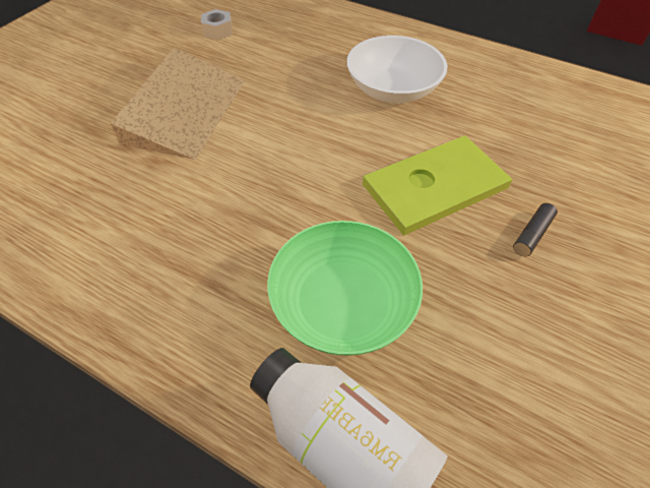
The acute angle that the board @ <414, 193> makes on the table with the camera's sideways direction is 28 degrees.
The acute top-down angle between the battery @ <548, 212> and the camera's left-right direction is 52 degrees.
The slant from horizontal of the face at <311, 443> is 45 degrees.
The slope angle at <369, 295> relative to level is 0 degrees.
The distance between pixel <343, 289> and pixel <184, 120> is 9.0 in.
